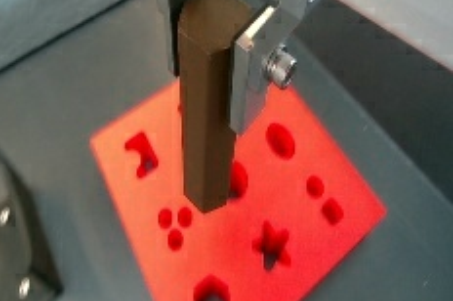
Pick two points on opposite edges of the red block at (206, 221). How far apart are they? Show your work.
Actual span ≈ 22.3 cm
Endpoints: (143, 270), (323, 132)
Apparent span = √((323 − 143)² + (270 − 132)²) = 227 px
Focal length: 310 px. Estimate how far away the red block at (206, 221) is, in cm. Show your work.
Distance = focal length × actual span / apparent span = 310 × 22.3 / 227 = 30.5 cm
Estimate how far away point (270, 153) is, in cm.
33.3
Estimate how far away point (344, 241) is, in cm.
29.2
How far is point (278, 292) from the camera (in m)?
0.275
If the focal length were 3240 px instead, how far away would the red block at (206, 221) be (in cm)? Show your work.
Distance = focal length × actual span / apparent span = 3240 × 22.3 / 227 = 318.3 cm
